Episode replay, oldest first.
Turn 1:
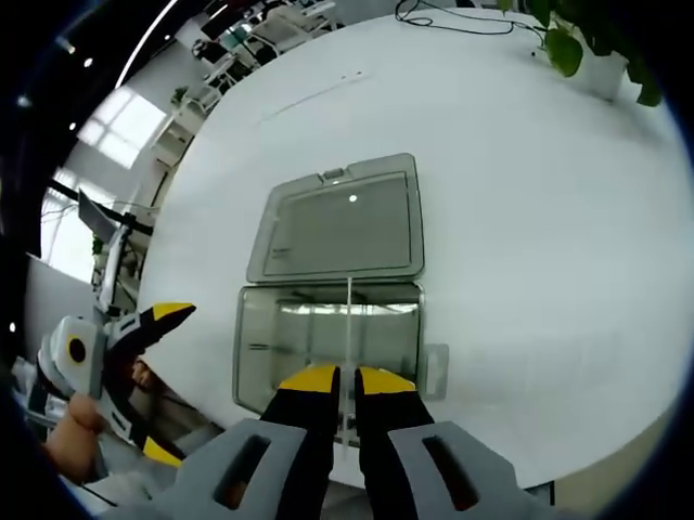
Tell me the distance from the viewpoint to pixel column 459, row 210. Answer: Roughly 18.0 centimetres
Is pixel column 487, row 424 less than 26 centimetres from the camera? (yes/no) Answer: Yes
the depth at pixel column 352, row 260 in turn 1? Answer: Roughly 18.1 centimetres
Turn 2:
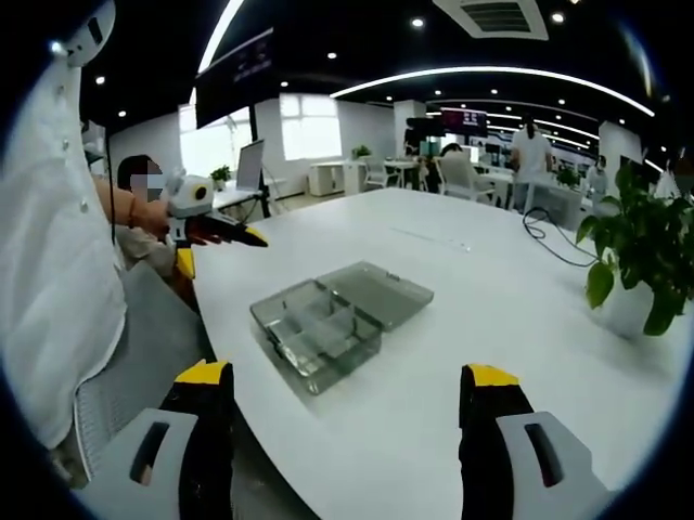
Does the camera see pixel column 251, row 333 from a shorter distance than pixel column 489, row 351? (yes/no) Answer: No
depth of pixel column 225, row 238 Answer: Roughly 36.3 centimetres
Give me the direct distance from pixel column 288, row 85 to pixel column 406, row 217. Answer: Roughly 525.8 centimetres
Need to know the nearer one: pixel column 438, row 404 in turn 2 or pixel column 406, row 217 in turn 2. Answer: Pixel column 438, row 404 in turn 2
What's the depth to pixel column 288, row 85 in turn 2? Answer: Roughly 391.2 centimetres
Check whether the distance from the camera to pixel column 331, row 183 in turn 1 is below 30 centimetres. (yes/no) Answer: Yes
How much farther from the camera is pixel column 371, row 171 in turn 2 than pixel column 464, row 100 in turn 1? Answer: 345.4 centimetres
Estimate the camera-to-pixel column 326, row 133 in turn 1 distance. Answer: Roughly 28.5 centimetres
